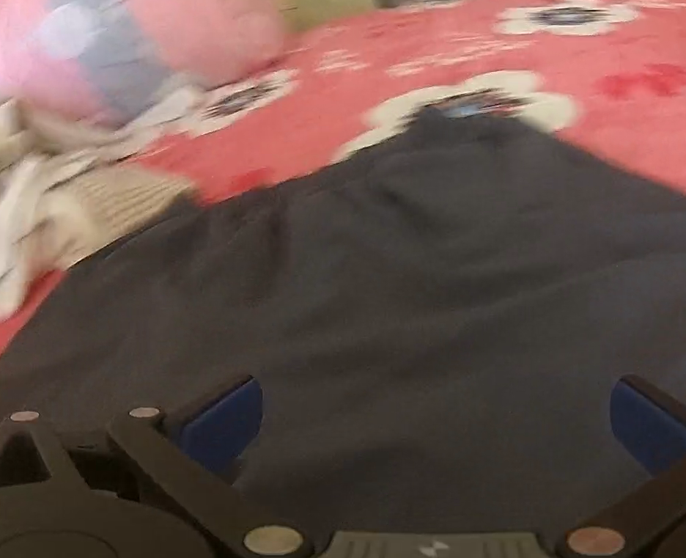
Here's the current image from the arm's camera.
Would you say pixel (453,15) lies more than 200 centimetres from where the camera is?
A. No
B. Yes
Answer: A
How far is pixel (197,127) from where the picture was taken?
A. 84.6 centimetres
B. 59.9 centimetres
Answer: A
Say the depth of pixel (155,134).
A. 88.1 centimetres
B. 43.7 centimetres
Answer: A
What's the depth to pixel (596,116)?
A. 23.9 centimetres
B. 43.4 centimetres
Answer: B
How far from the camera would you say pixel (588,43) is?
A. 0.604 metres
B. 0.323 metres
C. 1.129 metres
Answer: A
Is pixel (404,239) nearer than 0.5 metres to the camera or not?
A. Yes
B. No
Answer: A
